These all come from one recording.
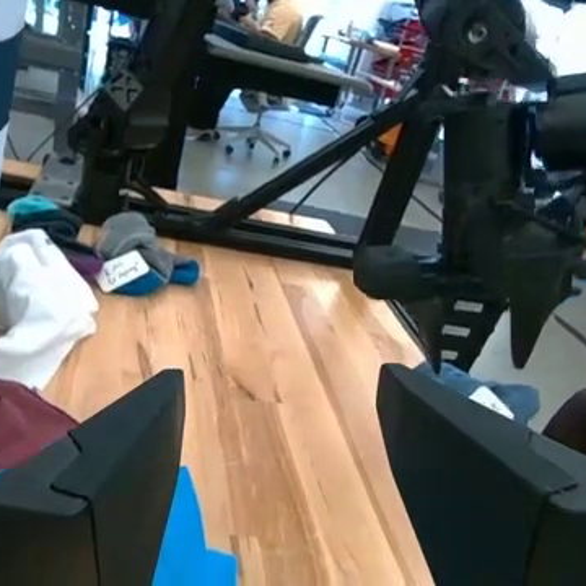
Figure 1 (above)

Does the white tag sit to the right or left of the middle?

Left

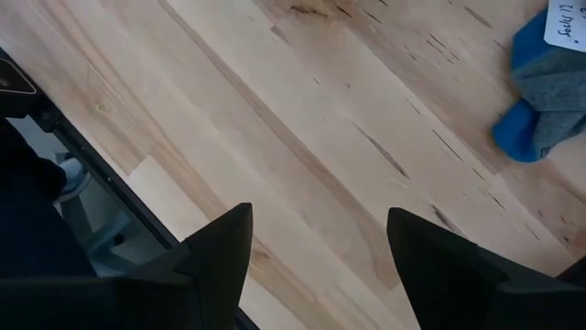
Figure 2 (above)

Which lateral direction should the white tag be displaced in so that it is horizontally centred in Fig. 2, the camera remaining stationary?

Left

